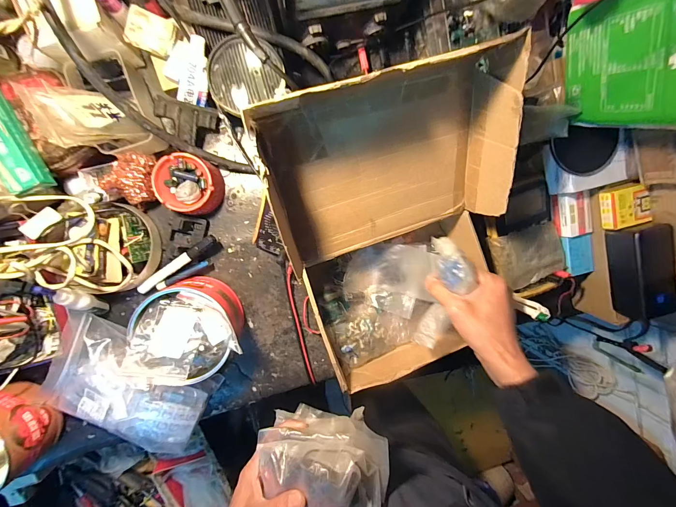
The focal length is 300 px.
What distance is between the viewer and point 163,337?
1.266ft

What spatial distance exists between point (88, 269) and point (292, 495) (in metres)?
0.374

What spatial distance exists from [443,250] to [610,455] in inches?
9.62

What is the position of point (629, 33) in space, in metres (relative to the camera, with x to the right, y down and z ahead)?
(0.277, -0.209, 0.288)

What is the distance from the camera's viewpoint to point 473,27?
40.3cm

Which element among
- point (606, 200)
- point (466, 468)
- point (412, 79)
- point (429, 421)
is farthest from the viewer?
point (466, 468)

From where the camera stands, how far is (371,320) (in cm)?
48.0

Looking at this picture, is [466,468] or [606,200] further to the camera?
[466,468]

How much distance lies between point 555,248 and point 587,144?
155 mm

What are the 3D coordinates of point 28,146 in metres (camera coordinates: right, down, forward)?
(-0.374, -0.130, 0.367)

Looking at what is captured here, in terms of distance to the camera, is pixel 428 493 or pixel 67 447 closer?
pixel 428 493

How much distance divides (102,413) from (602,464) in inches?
23.18

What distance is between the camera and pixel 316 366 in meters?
0.512

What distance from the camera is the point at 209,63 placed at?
0.377 metres

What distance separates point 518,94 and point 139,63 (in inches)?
18.79

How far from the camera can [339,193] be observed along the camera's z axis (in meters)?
0.362

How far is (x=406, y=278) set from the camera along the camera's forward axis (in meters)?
0.457

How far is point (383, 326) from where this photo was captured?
0.489 meters

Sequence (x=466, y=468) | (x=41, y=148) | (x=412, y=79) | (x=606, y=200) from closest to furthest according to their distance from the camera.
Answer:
(x=412, y=79), (x=41, y=148), (x=606, y=200), (x=466, y=468)

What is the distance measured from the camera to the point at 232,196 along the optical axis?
18.37 inches

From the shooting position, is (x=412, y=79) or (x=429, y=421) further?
(x=429, y=421)

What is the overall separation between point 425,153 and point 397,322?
10.45 inches

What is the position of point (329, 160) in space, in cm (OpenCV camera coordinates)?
(-0.9, -10.3, 33.8)
